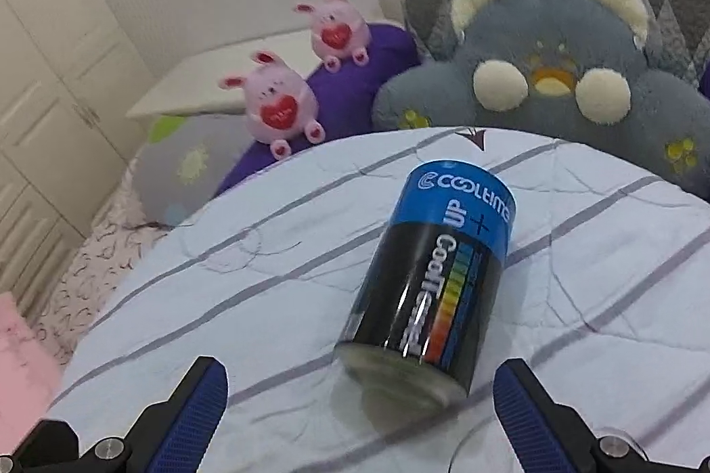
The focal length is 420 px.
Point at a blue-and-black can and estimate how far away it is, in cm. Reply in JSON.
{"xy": [419, 316], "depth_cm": 16.6}
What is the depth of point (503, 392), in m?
0.111
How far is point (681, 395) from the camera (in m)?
0.152
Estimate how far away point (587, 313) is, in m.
0.197
